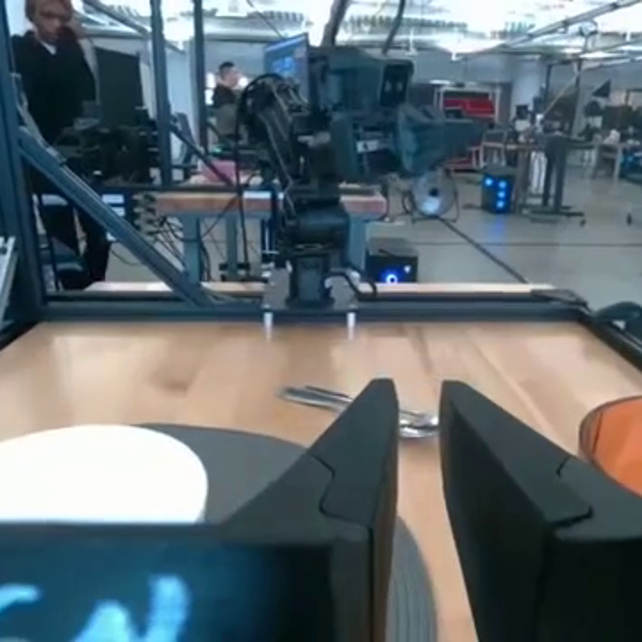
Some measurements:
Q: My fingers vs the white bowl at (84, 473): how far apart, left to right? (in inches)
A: Should be 6.9 in left.
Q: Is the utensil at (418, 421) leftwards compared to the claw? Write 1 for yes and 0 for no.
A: 0
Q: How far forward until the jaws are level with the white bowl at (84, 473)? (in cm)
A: 19.6 cm.
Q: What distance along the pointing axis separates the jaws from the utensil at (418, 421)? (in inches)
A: Around 14.0 in to go.
